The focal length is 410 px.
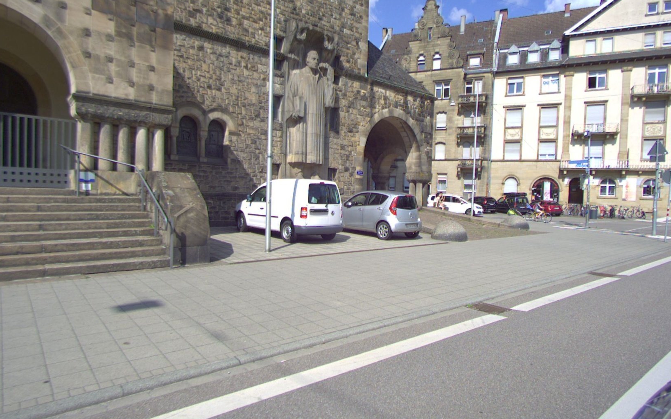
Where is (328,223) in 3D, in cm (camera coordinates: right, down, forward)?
(-20, 39, 1187)

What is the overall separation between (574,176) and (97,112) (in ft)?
151

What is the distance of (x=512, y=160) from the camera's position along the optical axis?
45809 mm

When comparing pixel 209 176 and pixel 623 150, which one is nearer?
pixel 209 176

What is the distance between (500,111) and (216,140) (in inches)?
1558

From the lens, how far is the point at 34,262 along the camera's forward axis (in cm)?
676

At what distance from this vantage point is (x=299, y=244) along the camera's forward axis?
1139cm

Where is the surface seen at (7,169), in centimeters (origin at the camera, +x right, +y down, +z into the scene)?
(-729, -85, 893)

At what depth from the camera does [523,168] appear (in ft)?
149

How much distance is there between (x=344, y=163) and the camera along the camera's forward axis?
1887 centimetres

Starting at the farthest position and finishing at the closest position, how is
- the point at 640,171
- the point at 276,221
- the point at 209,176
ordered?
the point at 640,171 → the point at 209,176 → the point at 276,221

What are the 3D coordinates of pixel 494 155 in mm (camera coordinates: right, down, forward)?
(18233, -5955, 46654)

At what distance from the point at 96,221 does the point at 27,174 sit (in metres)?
2.61

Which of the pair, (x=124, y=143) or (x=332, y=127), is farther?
(x=332, y=127)

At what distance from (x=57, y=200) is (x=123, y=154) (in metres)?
1.82

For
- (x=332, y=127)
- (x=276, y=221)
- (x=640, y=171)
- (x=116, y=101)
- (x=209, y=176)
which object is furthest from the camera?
(x=640, y=171)

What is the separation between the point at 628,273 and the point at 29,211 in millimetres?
12802

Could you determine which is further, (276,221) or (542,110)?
(542,110)

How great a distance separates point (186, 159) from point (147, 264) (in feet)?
24.0

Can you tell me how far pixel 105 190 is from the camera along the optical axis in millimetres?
9406

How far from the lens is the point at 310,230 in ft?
37.4

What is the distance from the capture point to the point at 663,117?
132 ft

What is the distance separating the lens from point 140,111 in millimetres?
9773
